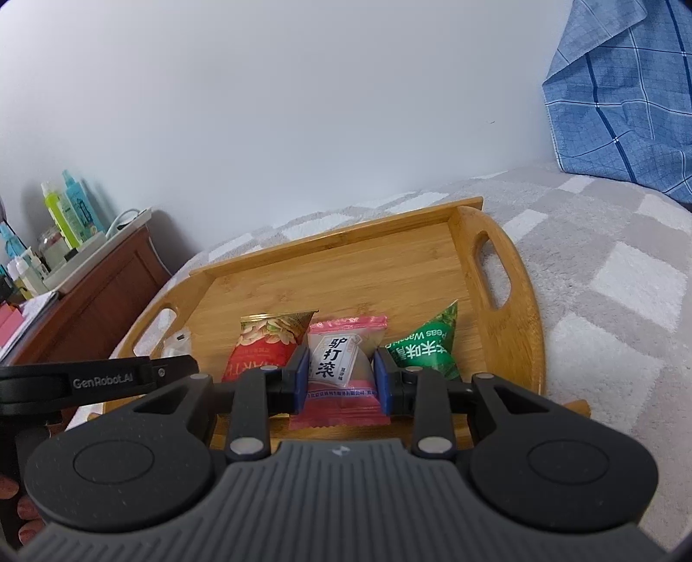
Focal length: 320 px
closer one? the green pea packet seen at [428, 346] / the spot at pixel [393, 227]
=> The green pea packet seen at [428, 346] is closest.
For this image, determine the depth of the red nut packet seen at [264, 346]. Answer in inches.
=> 7.9 in from the camera.
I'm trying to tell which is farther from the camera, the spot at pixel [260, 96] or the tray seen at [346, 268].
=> The spot at pixel [260, 96] is farther.
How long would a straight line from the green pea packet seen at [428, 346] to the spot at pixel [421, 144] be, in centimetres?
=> Estimated: 43.6 cm.
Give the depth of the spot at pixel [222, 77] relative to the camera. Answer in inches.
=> Roughly 18.3 in from the viewpoint.
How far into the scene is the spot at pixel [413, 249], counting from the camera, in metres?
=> Maybe 0.301 m.
